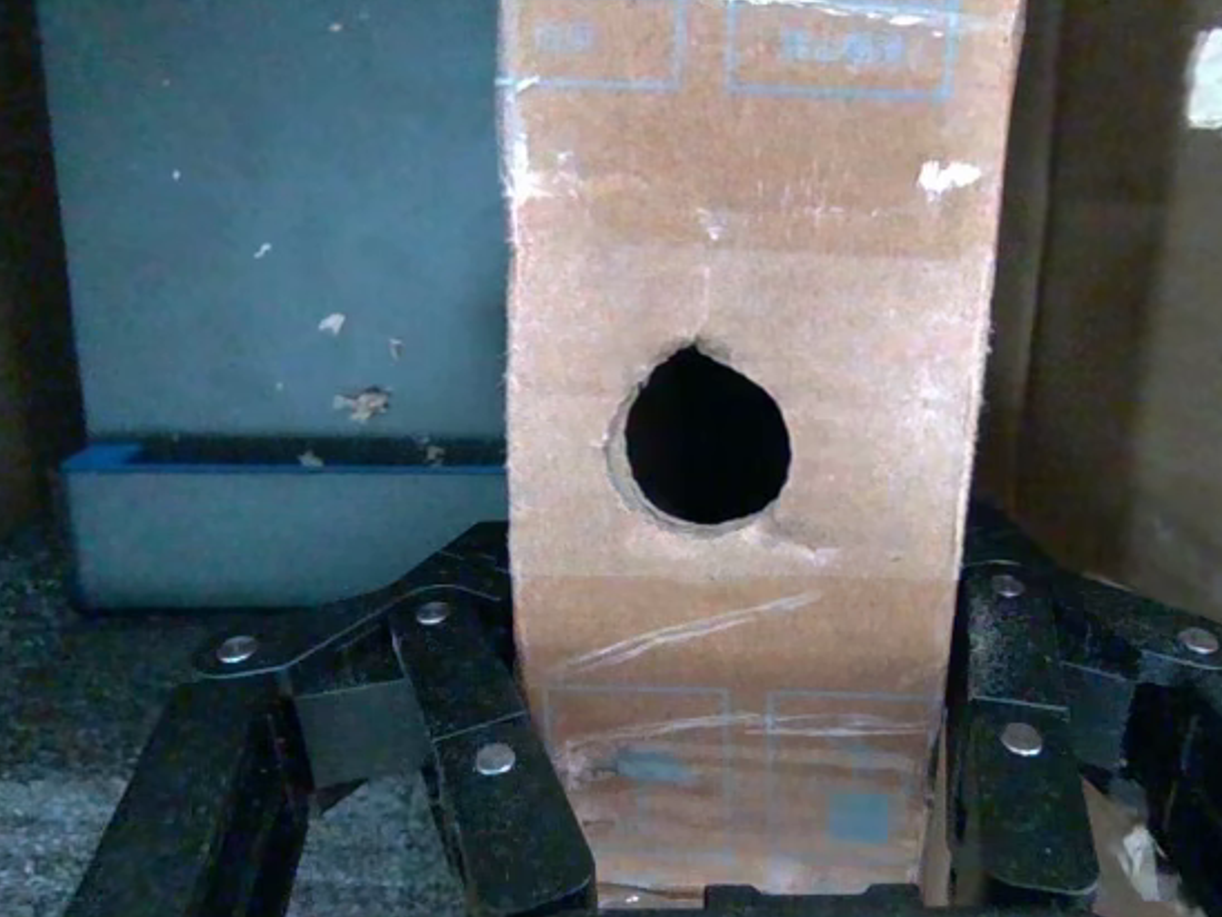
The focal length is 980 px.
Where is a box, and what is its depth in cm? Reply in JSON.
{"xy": [741, 170], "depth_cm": 9.7}
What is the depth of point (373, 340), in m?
0.23
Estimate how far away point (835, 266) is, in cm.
9.9
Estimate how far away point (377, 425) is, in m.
0.24
